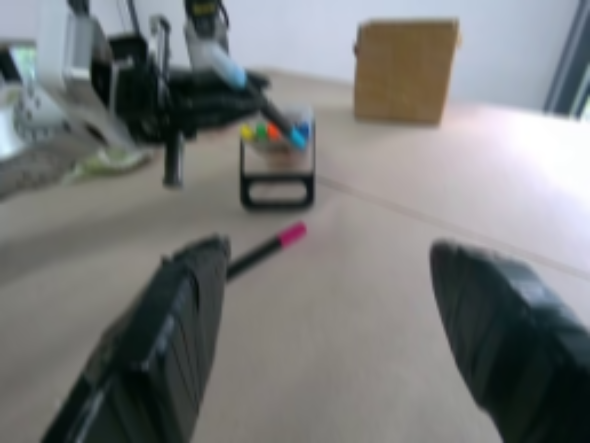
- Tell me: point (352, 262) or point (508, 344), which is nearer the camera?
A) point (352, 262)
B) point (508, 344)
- B)
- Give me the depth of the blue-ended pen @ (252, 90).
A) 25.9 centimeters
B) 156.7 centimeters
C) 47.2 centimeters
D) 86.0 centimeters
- A)
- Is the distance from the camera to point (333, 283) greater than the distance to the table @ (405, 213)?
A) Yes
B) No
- B)
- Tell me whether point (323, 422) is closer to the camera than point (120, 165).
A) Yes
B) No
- A)
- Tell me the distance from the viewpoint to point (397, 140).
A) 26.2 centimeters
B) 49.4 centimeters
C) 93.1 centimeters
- B)
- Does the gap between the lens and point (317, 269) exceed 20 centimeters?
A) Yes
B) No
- A)
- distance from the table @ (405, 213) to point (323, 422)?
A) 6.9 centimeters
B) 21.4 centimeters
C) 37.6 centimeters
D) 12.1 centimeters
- B)
